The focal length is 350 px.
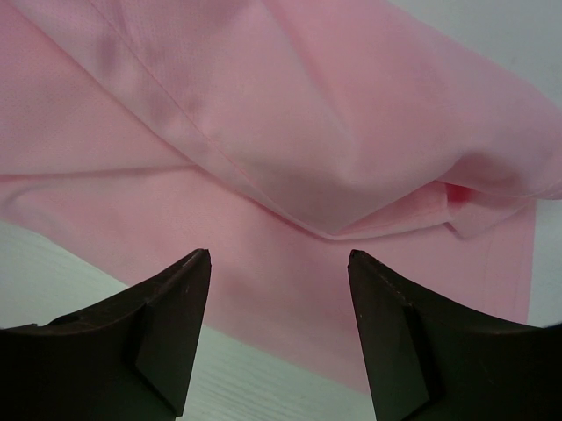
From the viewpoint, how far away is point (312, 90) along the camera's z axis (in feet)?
0.45

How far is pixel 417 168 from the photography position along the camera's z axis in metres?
0.13

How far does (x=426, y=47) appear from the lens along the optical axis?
5.44 inches

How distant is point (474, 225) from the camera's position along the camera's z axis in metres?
0.18

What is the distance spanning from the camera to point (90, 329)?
0.06 meters

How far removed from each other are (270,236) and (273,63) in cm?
9.2

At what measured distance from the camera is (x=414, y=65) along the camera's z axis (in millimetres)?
137

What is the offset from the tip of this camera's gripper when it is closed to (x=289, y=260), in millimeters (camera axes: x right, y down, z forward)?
(6, 8, 44)

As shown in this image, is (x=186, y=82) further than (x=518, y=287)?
No

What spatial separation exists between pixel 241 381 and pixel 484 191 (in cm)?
16.5

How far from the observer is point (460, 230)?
0.18 meters

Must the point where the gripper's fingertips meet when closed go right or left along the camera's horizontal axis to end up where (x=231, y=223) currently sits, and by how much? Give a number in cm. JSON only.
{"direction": "left", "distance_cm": 2.6}

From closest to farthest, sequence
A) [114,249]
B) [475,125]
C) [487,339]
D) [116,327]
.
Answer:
[487,339] → [116,327] → [475,125] → [114,249]

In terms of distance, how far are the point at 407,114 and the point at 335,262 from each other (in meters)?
0.09

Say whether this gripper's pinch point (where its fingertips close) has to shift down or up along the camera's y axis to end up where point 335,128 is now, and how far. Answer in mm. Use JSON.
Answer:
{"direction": "up", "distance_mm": 52}

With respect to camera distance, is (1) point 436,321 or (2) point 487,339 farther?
(1) point 436,321

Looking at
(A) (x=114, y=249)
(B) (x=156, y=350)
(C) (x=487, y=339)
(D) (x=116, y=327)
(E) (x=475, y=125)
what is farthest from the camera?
(A) (x=114, y=249)

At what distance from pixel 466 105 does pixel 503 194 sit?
0.05m

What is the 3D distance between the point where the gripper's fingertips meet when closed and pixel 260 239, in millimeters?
44

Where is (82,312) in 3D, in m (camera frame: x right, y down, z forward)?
(-0.046, 0.025, 0.081)

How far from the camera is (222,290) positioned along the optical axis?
0.20m

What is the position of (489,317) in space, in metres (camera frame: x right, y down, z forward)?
(0.046, 0.024, 0.075)

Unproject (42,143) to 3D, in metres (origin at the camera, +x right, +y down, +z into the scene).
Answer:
(-0.124, -0.035, 0.180)

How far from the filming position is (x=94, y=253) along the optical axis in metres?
0.19

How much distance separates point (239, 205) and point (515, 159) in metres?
0.13

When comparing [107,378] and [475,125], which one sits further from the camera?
[475,125]
